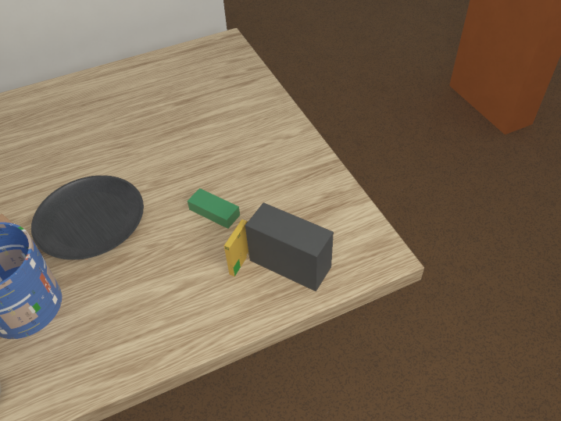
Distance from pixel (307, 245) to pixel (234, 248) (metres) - 0.088 m
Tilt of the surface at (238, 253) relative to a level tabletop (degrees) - 90°
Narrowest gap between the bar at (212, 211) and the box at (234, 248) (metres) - 0.041 m
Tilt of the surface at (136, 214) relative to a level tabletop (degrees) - 23°
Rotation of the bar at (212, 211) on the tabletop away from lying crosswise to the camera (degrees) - 32°
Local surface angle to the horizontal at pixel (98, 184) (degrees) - 20°
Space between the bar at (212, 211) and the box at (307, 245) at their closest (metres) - 0.051 m
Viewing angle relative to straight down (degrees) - 41°
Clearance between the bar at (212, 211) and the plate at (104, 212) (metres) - 0.058 m
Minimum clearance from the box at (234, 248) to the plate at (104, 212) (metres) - 0.139 m
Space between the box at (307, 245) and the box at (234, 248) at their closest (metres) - 0.006 m
